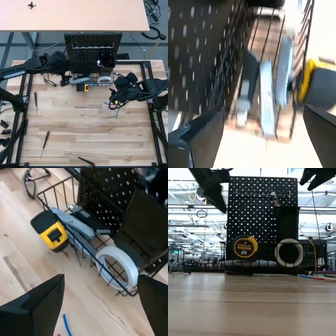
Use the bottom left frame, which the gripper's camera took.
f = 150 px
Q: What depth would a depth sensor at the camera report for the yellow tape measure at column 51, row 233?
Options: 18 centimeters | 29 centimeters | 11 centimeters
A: 29 centimeters
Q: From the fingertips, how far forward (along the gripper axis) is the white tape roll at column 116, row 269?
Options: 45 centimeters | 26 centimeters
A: 26 centimeters
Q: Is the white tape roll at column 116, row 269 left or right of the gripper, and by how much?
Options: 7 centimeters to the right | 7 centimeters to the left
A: 7 centimeters to the right
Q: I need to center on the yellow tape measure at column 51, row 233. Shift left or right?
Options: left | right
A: left
